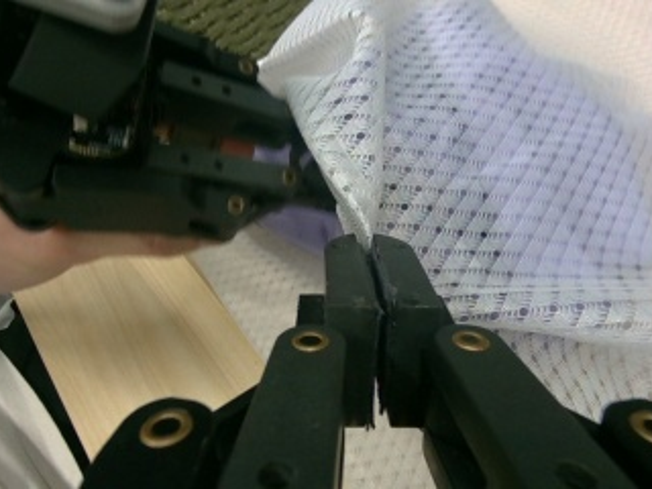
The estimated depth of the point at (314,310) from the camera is 90 mm.
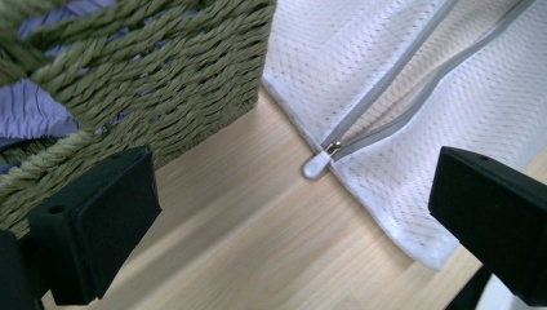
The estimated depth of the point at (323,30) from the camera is 218 mm.
